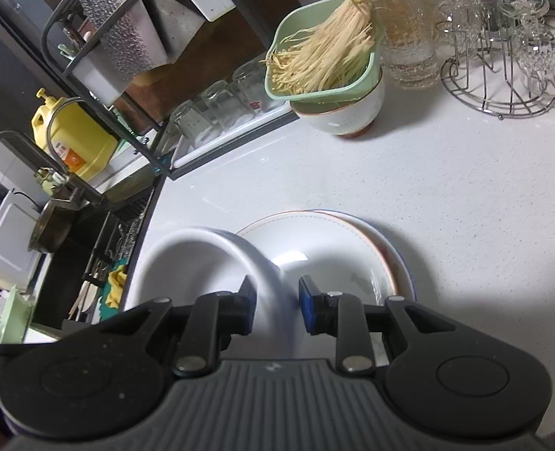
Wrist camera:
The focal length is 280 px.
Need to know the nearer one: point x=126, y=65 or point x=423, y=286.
Point x=423, y=286.
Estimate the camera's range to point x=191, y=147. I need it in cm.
~53.2 cm.
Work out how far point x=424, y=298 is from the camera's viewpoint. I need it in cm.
~19.3 cm.
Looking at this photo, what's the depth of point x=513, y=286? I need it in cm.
~15.5 cm.
